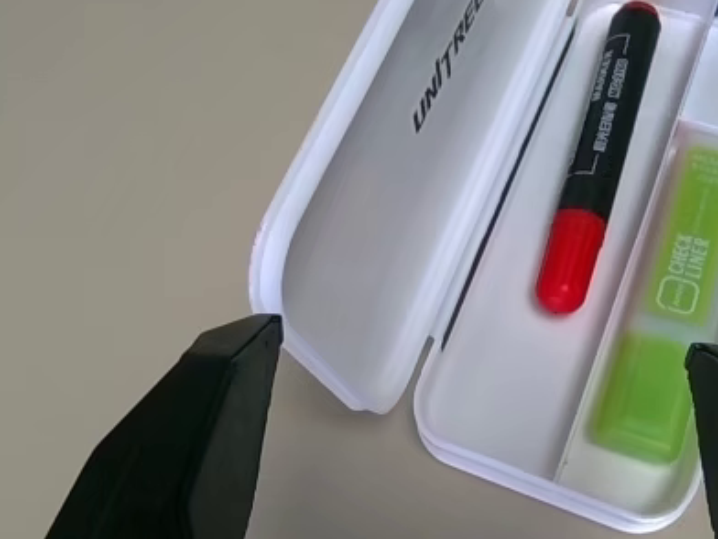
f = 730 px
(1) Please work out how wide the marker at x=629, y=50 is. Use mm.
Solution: approx. 16 mm
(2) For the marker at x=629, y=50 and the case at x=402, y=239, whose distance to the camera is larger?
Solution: the marker
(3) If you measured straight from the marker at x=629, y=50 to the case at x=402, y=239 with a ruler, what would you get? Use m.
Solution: approx. 0.12 m
